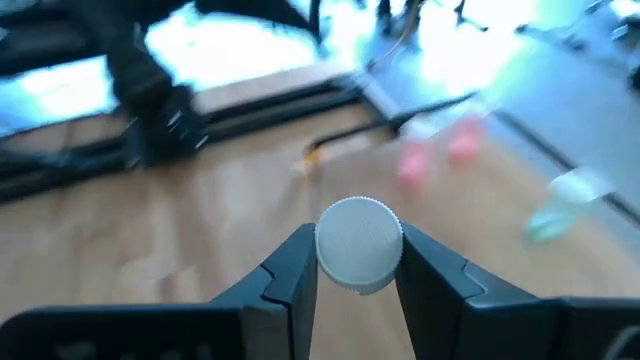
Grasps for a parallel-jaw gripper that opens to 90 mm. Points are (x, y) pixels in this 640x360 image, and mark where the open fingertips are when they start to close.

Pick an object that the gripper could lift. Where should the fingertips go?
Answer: [[398, 138], [430, 170]]

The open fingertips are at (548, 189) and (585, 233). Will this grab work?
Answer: Yes

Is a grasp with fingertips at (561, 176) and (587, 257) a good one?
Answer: Yes

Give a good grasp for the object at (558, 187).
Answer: [[526, 192], [590, 232]]

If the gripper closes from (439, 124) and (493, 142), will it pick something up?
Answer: Yes

